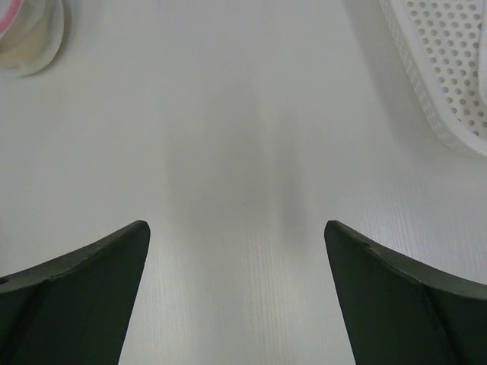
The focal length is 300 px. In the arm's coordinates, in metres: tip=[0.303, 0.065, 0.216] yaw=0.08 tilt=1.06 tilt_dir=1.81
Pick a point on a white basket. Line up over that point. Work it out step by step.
White basket: at (435, 32)
Going straight down, the gripper lands at: (284, 230)
Gap right in the image ≈ 0.170 m
Gap up in the image ≈ 0.214 m
Image right, in the arm's axes = (cos(yaw), sin(yaw)) = (cos(0.08), sin(0.08)) = (0.997, 0.080)
Image up, in the arm's axes = (-sin(yaw), cos(yaw)) = (-0.080, 0.997)
Move = gap right × image right + gap up × image up = 0.170 × (0.997, 0.080) + 0.214 × (-0.080, 0.997) = (0.152, 0.227) m
Goal = tip + move = (0.303, 0.065) + (0.152, 0.227) = (0.455, 0.292) m
Distance to move = √(0.152² + 0.227²) = 0.273 m
Lined up before the move (within 0.02 m)? 0.273 ≥ 0.02, so no
